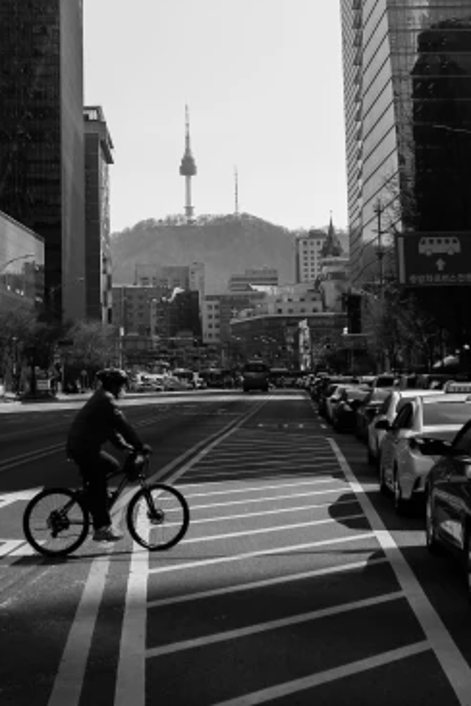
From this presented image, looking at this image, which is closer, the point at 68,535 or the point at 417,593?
the point at 417,593

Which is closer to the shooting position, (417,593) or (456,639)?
(456,639)

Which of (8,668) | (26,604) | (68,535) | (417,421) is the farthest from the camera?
(417,421)

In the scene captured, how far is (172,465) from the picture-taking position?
70.1ft

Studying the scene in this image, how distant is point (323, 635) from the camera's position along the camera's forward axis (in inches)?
299

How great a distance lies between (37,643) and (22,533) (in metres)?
4.91

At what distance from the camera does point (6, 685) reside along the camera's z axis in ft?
20.3

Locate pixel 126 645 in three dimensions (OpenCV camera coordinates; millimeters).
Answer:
(-675, 1790, 7236)

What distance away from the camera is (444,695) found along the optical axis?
6.18 m

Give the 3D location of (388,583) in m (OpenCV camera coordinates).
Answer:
(1.22, 1.83, 9.50)

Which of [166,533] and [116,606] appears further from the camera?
[166,533]

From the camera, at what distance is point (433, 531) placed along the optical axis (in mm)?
10799

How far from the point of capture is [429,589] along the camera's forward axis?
9.24 metres

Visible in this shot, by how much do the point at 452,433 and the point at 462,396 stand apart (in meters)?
1.82

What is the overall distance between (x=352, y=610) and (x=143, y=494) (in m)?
3.63

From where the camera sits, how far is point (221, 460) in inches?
900

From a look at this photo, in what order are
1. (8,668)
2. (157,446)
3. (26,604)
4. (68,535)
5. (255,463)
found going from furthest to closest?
(157,446) > (255,463) > (68,535) > (26,604) > (8,668)

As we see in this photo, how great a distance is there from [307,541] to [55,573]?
3168 mm

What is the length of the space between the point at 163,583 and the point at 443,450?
12.7 feet

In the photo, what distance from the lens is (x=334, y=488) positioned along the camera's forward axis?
57.8ft

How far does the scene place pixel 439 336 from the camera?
64780mm

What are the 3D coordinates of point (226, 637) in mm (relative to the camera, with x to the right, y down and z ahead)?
(-62, 1801, 7515)

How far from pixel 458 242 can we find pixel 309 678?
117ft
